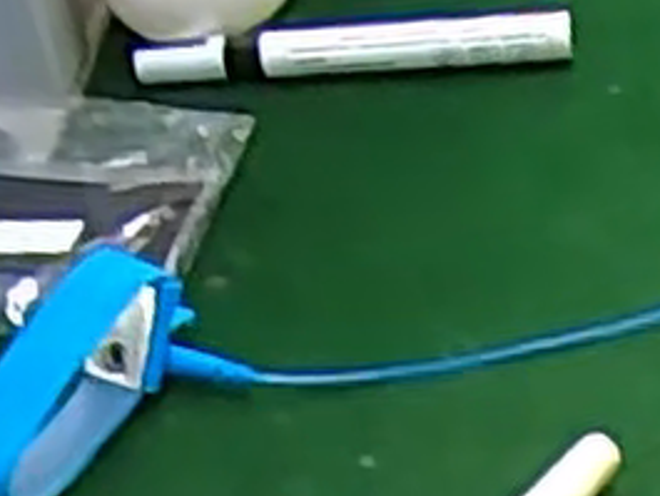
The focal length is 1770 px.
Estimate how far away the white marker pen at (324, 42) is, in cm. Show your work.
Edge pixels: (130, 61), (574, 33)
True span parallel to the image plane ~ 14.3 cm
Apparent span = sqrt((574 - 130)**2 + (61 - 33)**2) = 445 px
Distance from the camera = focal length * true span / apparent span = 1770 * 14.3 / 445 = 56.9 cm
